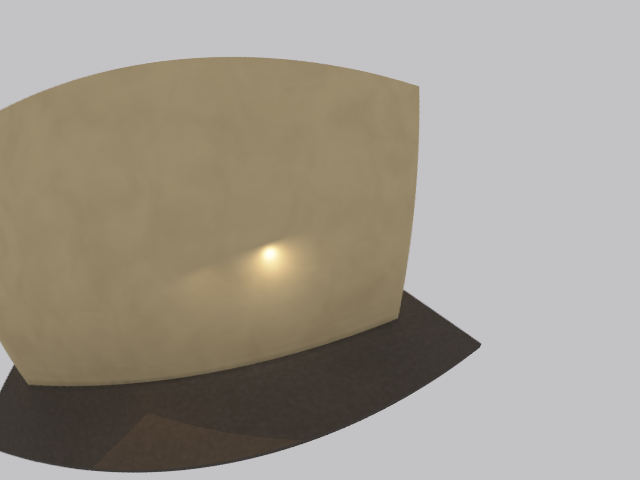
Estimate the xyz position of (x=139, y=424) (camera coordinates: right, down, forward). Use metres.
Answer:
(-1.261, 1.289, 1.129)

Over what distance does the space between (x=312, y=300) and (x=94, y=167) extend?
69.20 inches

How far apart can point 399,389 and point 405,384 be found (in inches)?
2.84

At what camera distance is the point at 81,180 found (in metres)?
0.981

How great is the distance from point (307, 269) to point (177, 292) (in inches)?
36.08

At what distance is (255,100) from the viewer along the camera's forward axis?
4.262ft

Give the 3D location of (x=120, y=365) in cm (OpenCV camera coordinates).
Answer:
(-154.0, 96.9, 137.5)

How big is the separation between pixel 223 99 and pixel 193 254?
936 millimetres

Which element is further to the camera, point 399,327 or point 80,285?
point 399,327

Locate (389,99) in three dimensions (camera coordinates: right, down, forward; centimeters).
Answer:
(51.7, -104.5, 165.3)

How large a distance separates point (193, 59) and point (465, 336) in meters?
3.084

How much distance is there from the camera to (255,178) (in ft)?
4.780

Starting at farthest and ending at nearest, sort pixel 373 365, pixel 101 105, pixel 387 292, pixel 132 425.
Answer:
pixel 387 292
pixel 373 365
pixel 132 425
pixel 101 105

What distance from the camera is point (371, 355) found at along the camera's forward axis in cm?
199.1

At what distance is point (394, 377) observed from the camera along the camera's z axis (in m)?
1.739

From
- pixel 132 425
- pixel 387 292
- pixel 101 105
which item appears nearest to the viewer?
pixel 101 105

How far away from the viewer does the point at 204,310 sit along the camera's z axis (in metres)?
1.568

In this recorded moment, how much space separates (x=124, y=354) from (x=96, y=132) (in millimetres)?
1530

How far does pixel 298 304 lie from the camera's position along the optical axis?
1877mm

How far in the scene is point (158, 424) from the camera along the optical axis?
46.47 inches

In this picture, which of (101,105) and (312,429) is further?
(312,429)

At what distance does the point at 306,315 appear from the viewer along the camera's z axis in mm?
1944
